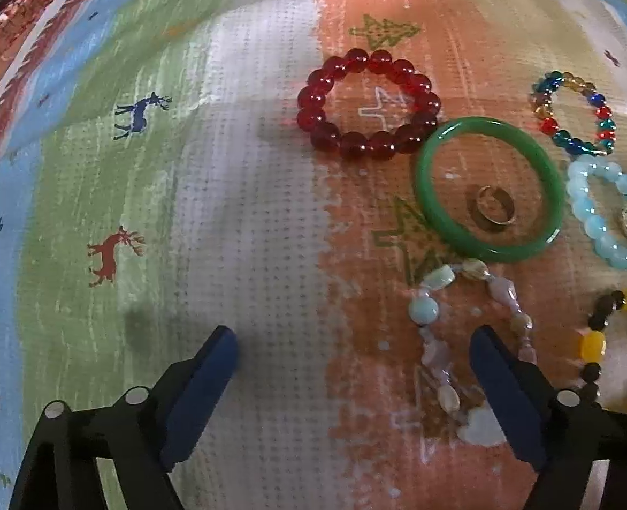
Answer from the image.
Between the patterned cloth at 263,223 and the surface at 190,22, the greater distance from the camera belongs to the surface at 190,22.
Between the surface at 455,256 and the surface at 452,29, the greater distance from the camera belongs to the surface at 452,29.
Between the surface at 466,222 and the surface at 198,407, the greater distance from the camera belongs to the surface at 466,222.
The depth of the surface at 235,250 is 13 centimetres.
